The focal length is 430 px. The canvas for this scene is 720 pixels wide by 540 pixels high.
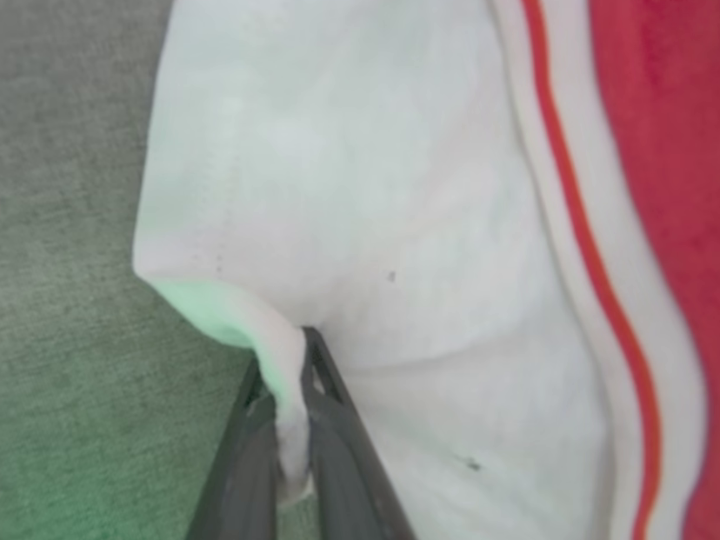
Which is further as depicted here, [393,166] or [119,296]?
[393,166]

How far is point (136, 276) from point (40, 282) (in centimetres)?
1.8

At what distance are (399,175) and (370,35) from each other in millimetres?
31

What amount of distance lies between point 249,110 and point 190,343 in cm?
4.9

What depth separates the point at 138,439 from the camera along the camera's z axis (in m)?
0.077

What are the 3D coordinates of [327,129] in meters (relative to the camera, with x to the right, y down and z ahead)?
(-0.007, -0.031, 0.093)

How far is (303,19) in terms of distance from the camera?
0.088 metres

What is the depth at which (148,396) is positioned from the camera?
3.04 inches

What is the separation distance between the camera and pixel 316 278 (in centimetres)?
9.4

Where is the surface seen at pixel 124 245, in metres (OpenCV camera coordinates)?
(-0.045, -0.005, 0.076)

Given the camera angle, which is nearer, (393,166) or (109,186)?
(109,186)

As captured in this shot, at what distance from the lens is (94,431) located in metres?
0.075

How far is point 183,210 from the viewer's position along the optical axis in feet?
0.264

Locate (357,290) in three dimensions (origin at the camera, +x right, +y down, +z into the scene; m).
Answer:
(-0.001, 0.005, 0.098)

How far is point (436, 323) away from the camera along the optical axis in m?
0.103

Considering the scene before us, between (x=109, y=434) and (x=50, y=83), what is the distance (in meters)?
0.069

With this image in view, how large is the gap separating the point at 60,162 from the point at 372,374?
7.8cm

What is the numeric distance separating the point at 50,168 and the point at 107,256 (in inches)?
0.80

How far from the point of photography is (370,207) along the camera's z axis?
0.320 feet

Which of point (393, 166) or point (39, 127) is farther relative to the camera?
point (393, 166)

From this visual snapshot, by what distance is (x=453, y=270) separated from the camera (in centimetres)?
10.4
